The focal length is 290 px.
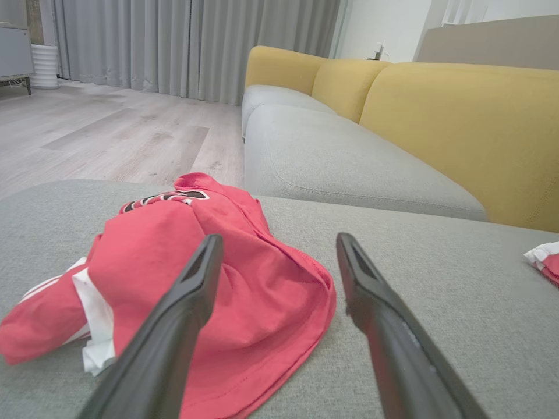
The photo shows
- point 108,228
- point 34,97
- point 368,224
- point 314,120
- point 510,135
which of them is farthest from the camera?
point 34,97

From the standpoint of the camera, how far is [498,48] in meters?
1.14

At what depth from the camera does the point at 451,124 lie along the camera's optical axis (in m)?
0.92

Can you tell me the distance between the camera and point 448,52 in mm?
1436

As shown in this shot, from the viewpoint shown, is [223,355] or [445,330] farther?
[445,330]

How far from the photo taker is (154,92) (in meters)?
3.30

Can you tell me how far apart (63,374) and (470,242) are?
444mm

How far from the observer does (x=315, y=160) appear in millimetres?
691

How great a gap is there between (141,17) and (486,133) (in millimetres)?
3496

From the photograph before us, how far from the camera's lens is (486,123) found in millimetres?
791

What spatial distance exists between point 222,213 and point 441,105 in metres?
1.05

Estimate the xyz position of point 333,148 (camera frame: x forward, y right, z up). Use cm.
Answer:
(79.2, 15.1, 16.9)

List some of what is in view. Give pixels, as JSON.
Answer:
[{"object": "jersey", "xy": [182, 258]}]

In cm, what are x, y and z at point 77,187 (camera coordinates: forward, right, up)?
(35.9, -25.8, 2.9)

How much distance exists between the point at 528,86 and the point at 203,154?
1457 millimetres

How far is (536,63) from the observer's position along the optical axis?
0.98 meters

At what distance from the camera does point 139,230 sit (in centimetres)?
17.0

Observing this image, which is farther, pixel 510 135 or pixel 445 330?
pixel 510 135
